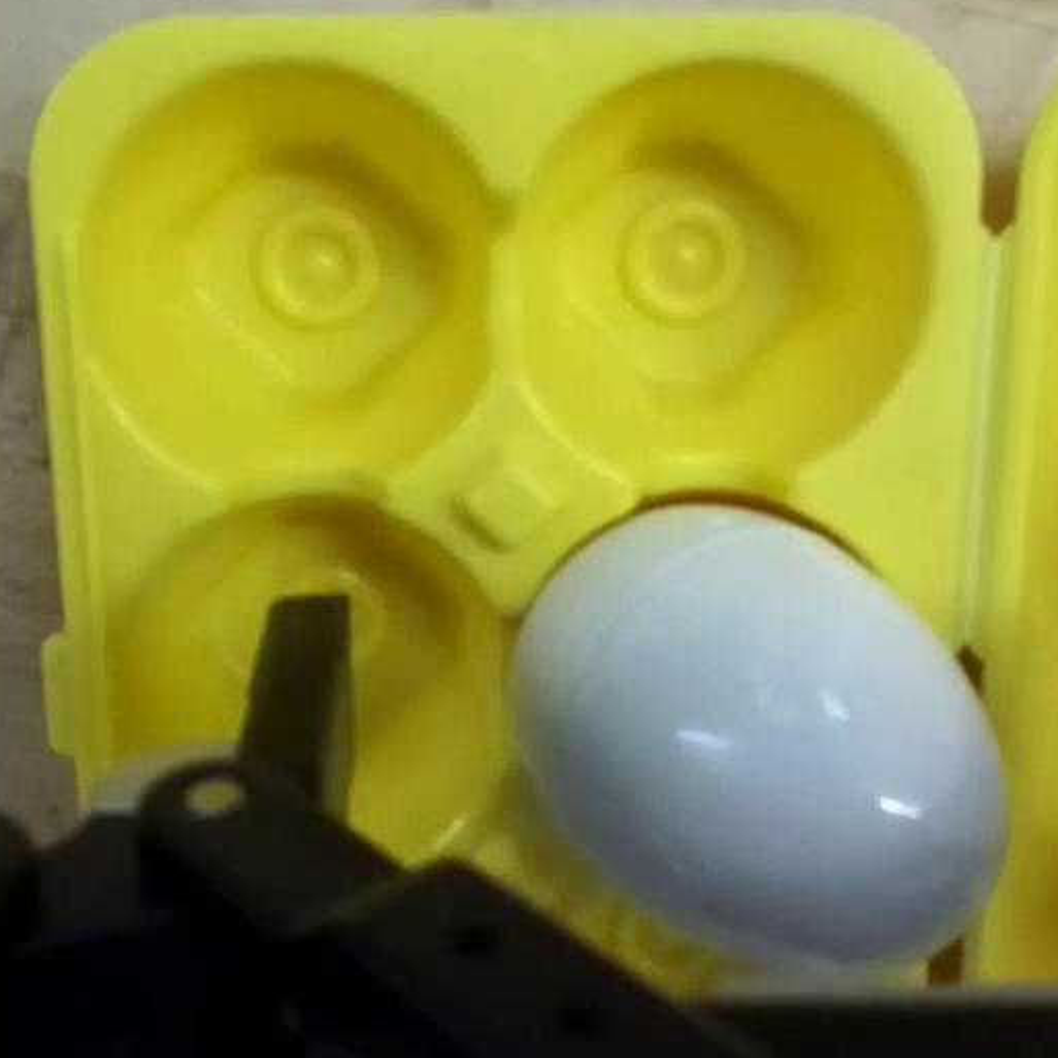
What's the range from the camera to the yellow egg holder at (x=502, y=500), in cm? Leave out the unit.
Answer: 16.7
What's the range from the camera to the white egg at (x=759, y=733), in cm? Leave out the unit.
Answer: 15.1
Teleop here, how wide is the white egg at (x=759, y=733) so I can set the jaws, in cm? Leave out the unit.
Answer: 5.5
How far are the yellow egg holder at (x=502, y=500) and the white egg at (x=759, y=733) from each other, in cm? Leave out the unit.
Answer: 3.8
